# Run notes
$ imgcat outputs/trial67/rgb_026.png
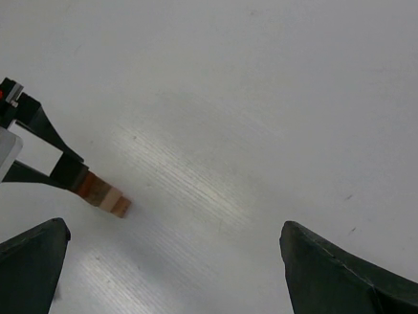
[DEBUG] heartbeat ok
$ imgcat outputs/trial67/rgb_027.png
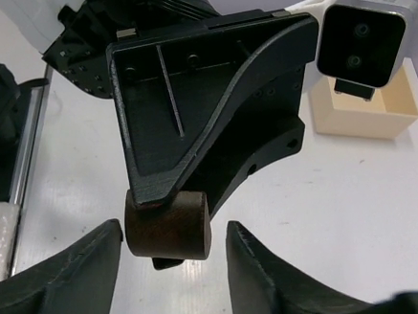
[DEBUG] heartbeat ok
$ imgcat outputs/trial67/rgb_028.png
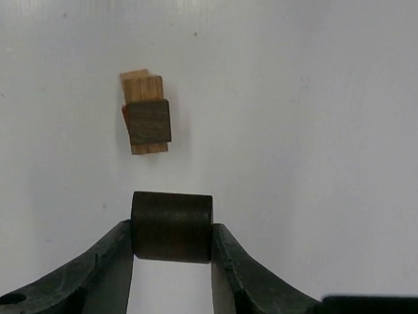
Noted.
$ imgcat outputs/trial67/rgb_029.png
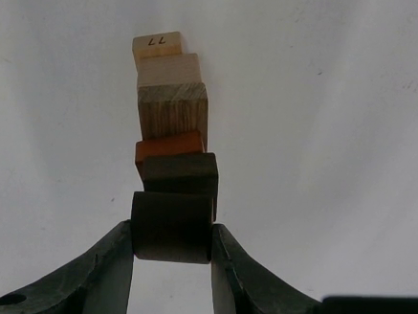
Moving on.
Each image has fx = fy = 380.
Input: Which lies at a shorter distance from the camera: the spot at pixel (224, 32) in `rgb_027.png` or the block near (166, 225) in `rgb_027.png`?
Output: block near (166, 225) in `rgb_027.png`
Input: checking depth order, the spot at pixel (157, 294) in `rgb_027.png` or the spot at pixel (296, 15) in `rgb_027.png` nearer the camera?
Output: spot at pixel (296, 15) in `rgb_027.png`
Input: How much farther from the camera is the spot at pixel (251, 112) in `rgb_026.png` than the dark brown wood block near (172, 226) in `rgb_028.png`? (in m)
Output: 0.337
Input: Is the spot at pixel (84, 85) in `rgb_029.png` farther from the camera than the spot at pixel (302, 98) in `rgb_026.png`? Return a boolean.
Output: False
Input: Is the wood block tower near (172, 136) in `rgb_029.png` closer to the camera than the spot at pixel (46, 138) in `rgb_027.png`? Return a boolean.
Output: True
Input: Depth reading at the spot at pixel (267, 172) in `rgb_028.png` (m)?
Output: 0.392
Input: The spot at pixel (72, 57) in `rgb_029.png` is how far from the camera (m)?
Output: 0.201
